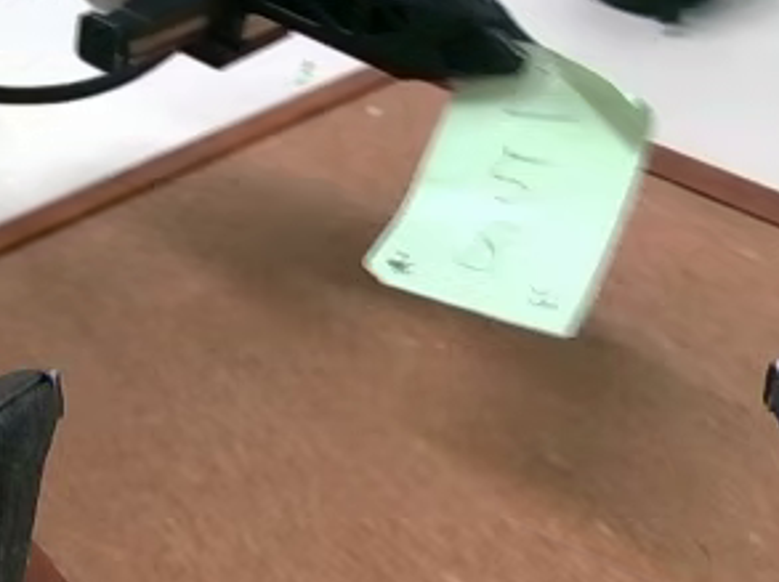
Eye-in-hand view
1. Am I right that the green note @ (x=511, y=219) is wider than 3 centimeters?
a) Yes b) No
a)
